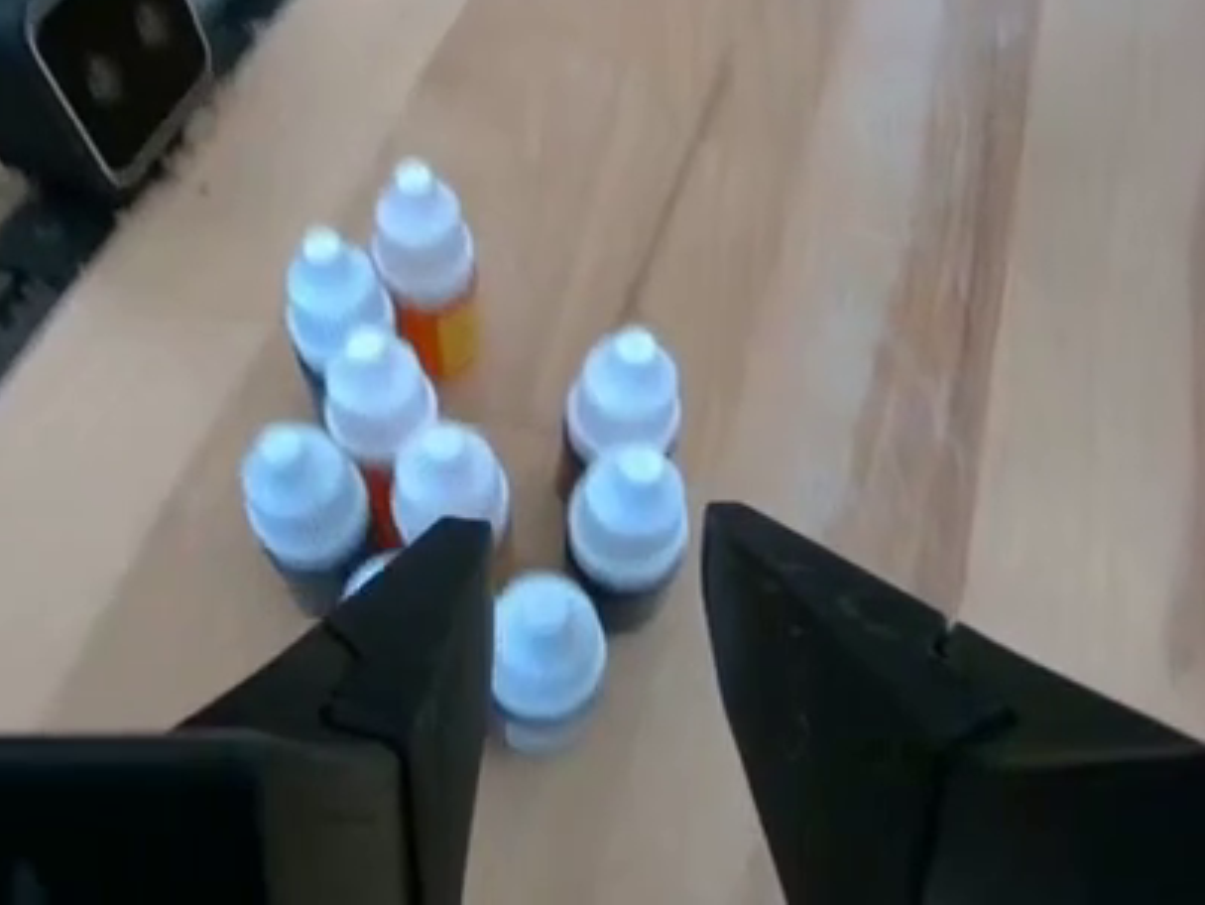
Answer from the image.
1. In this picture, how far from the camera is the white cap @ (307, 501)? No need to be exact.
136 millimeters.
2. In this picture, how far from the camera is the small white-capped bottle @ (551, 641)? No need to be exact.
124 millimeters.
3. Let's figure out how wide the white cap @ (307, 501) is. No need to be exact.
17 millimeters.
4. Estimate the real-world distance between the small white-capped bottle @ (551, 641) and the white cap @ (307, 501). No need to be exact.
40 millimeters.
